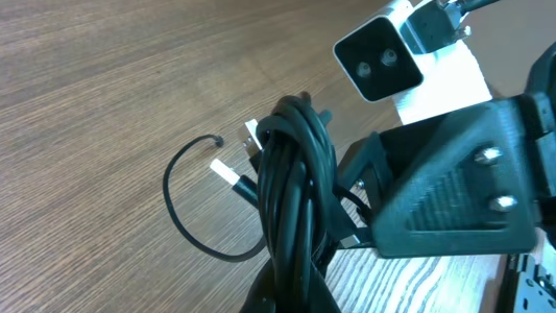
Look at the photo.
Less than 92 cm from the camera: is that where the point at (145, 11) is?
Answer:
yes
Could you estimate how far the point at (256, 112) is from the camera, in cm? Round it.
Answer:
Roughly 41 cm from the viewpoint.
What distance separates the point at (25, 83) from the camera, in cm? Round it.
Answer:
About 32 cm from the camera.
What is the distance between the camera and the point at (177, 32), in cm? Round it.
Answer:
43 cm from the camera.
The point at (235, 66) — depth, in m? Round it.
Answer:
That's 0.43 m.
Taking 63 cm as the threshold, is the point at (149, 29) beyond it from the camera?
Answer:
no
